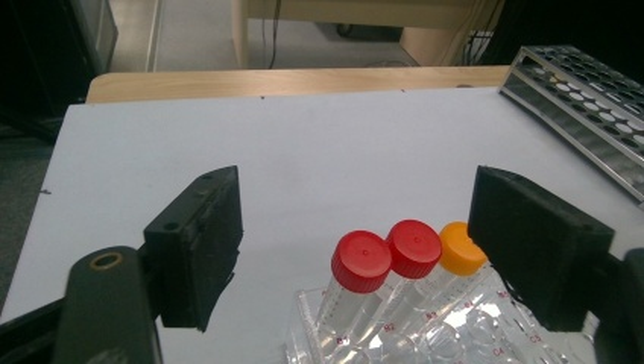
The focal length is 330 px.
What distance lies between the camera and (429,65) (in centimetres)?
204.9

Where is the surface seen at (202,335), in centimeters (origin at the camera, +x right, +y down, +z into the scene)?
(-7.5, 9.8, 20.8)

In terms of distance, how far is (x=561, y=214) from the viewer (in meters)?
0.071

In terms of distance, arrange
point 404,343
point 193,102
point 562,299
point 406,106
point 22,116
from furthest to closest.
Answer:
point 22,116 → point 406,106 → point 193,102 → point 404,343 → point 562,299

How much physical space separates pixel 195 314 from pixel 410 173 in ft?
1.003

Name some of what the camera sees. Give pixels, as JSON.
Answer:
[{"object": "metal wire tube rack", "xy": [585, 99]}]

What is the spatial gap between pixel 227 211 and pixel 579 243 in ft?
0.258

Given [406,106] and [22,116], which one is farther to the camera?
[22,116]

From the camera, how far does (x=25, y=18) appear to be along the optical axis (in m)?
1.013

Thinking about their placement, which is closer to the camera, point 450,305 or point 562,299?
point 562,299

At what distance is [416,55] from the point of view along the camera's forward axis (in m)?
2.180

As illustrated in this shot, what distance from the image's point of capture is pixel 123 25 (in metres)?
1.949

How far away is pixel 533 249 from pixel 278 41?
2.232 metres

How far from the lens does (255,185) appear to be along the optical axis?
30.3 centimetres

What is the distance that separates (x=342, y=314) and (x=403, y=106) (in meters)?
0.350

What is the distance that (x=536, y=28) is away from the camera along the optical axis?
1236 mm

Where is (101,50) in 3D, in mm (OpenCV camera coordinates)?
(-913, -544, 1352)

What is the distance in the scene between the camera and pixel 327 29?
233.8 centimetres
